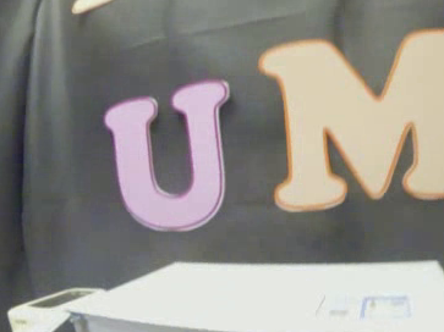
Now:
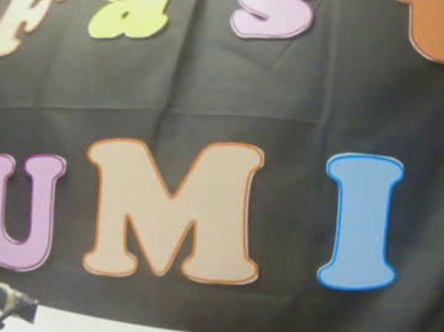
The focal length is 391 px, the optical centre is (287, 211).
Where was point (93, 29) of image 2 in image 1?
out of view
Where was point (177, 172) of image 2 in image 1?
[378, 69]
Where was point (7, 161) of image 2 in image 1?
[146, 104]
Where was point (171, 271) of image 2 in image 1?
[391, 190]
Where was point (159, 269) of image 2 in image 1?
[376, 189]
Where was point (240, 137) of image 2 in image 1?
[440, 23]
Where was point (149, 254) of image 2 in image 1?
[361, 173]
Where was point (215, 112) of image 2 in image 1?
[400, 3]
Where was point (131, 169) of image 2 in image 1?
[320, 73]
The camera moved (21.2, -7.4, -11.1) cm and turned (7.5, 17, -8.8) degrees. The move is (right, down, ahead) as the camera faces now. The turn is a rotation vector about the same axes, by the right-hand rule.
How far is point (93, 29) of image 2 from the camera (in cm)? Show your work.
Same point in image 1: out of view, so can't triangulate
Depth ≈ 78.2 cm
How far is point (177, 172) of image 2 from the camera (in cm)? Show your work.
Same point in image 1: (378, 69)
Lens distortion: too large to triangulate
Depth ≈ 75.1 cm
